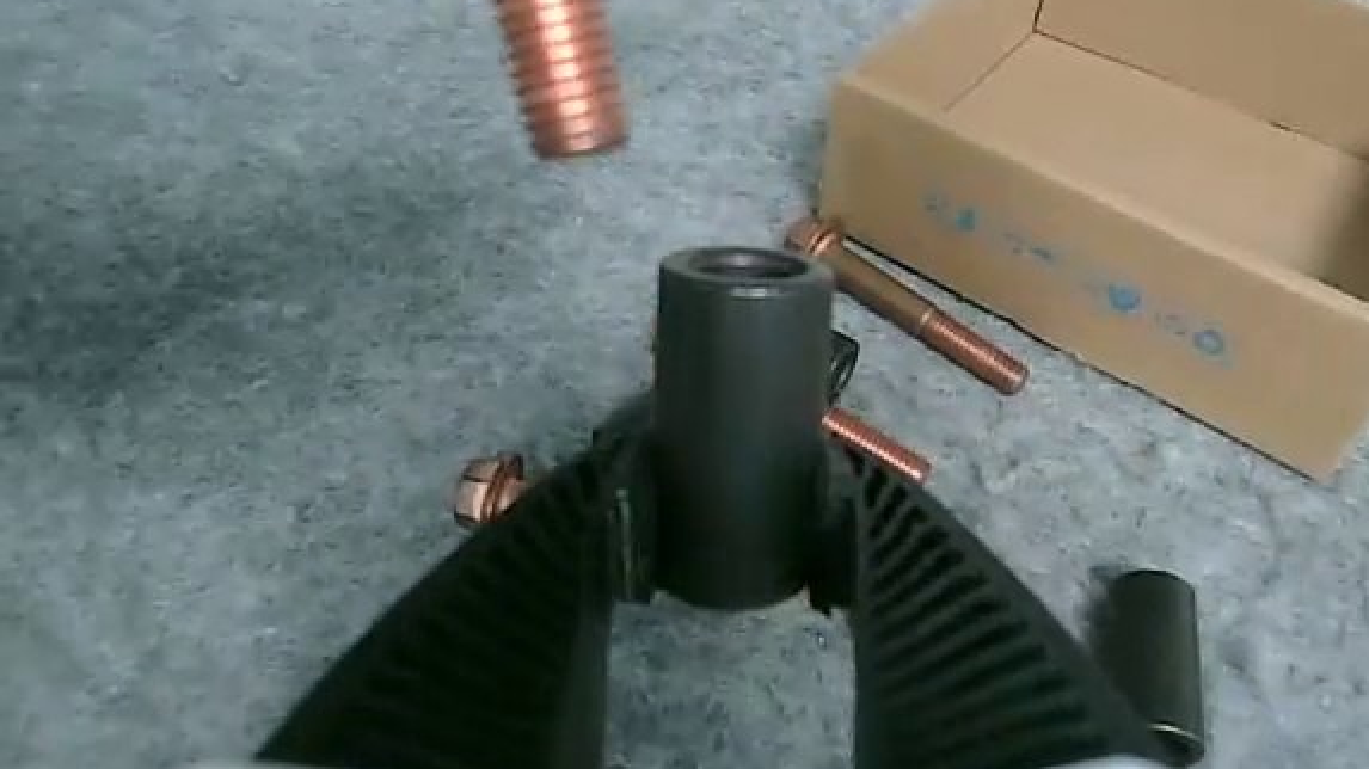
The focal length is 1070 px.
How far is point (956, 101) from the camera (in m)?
0.365
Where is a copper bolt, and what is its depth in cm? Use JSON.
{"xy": [925, 316], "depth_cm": 28.2}
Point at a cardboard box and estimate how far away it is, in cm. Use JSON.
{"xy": [1191, 161], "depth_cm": 34.9}
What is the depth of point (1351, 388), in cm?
23.7
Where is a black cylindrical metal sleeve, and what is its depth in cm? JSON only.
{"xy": [741, 357], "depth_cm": 11.1}
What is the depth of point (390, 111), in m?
0.342
